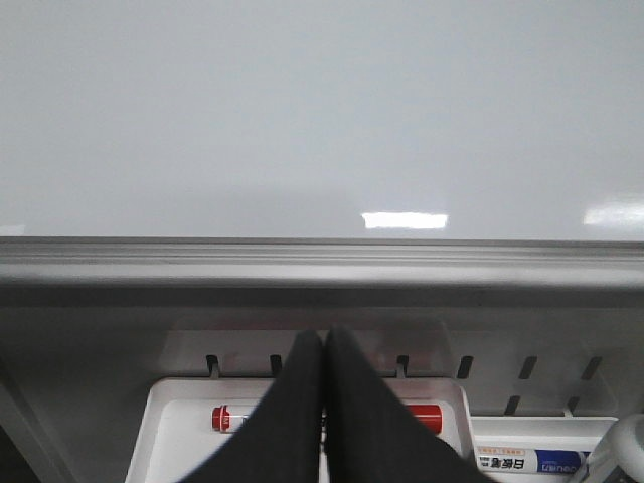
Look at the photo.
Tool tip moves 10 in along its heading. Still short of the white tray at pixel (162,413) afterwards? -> No.
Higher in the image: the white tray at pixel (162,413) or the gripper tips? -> The gripper tips.
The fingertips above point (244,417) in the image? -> Yes.
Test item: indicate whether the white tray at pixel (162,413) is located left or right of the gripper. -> Left.
